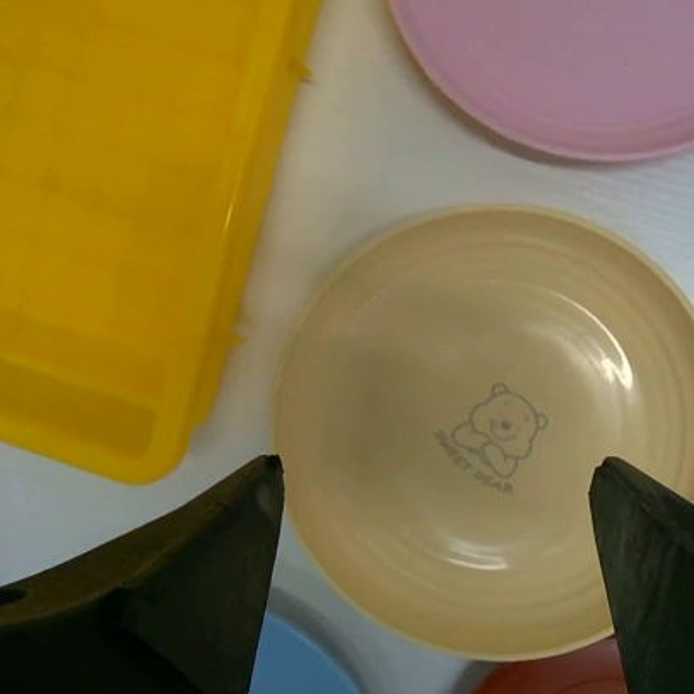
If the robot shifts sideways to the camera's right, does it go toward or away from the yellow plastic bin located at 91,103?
Away from.
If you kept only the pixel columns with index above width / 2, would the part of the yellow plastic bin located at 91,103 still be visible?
No.
